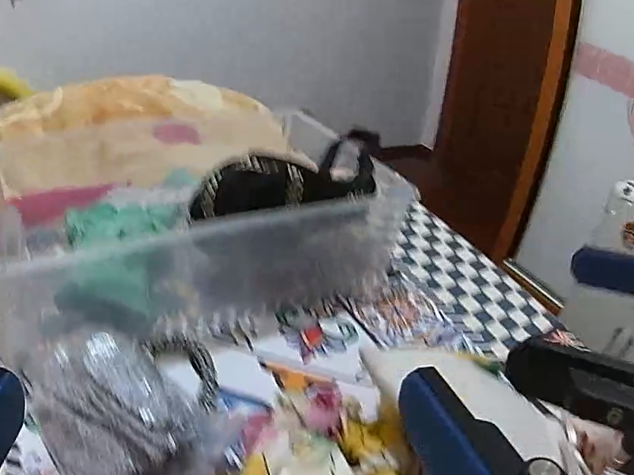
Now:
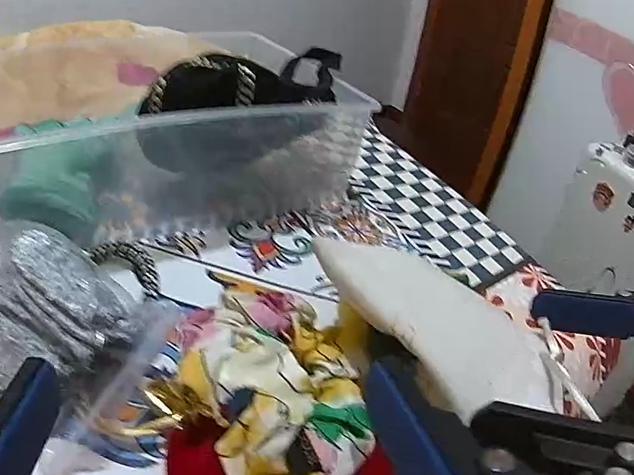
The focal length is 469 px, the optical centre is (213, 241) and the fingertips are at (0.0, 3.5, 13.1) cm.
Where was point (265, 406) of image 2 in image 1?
out of view
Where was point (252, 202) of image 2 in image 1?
[298, 287]
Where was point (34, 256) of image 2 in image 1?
[105, 366]
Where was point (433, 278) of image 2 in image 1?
[466, 372]
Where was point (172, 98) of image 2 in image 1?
[225, 201]
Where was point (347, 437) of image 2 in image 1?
out of view
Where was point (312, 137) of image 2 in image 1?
[355, 225]
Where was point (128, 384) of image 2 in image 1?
out of view
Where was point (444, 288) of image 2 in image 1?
[476, 380]
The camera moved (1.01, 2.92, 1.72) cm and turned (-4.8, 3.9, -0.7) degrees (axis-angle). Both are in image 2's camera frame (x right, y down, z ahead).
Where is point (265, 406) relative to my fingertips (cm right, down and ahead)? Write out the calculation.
Match in image 1: out of view, so can't triangulate
Depth ≈ 12.6 cm
Right of the camera ≈ 1.5 cm
Down from the camera ≈ 4.7 cm
Offset = (right, down, depth) − fingertips = (1.5, 4.7, 12.6) − (0.0, 3.5, 13.1) = (1.5, 1.2, -0.5) cm
If I closed now, would that point be between the fingertips? maybe
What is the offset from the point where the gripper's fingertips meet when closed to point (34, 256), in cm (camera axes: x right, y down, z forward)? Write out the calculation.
Match in image 1: (105, 366)
Lens distortion: small
Corrected for the turn = (105, 366) rotated by (4.8, -3.9, 0.7) degrees = (72, 325)
Parallax in y = 325 − 256 = 69 px
Pixels from centre = 325 − 241 = 84 px
Depth = (focal length × move down − pixels from centre × move ahead) / parallax = (469 × 2.92 − 84 × 1.72) / 69 = (1369.48 − 144.48) / 69 = 1225 / 69 = 17.8 cm
Right of the camera ≈ -7.2 cm
Down from the camera ≈ 0.6 cm
Offset = (right, down, depth) − fingertips = (-7.2, 0.6, 17.8) − (0.0, 3.5, 13.1) = (-7.2, -2.9, 4.7) cm
If I closed now, would that point be between the fingertips? no
